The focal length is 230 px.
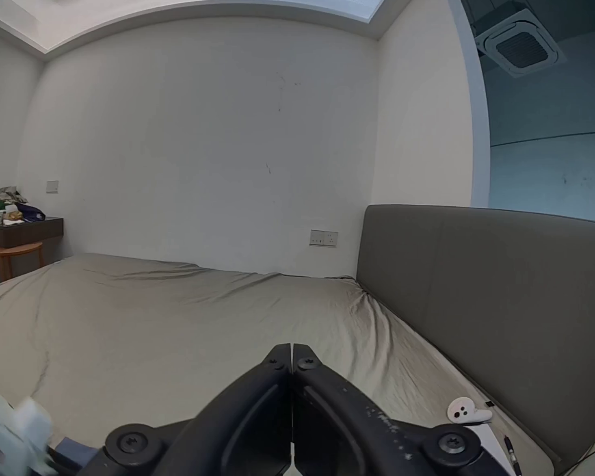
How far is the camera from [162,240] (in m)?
1.331

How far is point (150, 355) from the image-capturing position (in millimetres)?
498

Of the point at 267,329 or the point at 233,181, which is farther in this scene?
the point at 233,181

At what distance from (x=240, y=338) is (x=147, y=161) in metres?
1.278

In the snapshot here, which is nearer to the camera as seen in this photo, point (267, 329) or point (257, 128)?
point (267, 329)

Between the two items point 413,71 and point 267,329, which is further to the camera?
point 413,71

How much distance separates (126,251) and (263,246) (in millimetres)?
968

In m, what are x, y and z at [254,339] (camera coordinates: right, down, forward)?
(-0.140, 0.325, 0.687)

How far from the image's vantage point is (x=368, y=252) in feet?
4.330

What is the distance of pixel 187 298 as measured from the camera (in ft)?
2.967

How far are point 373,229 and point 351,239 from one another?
230mm

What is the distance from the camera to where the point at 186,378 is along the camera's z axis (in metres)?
0.452

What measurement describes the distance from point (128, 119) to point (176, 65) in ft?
1.638

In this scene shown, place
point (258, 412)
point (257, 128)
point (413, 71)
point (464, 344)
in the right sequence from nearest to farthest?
1. point (258, 412)
2. point (464, 344)
3. point (413, 71)
4. point (257, 128)

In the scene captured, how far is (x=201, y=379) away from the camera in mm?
462

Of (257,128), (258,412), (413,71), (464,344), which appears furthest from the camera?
(257,128)

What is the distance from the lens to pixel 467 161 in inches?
26.18

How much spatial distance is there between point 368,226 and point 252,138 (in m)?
0.896

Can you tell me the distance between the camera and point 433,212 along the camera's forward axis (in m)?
0.773

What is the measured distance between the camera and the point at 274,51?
49.30 inches

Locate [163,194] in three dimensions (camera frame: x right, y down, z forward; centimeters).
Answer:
(-85.3, -28.4, 129.3)

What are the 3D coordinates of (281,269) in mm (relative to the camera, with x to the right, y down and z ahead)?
(-101, 203, 1458)

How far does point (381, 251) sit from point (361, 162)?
626 millimetres
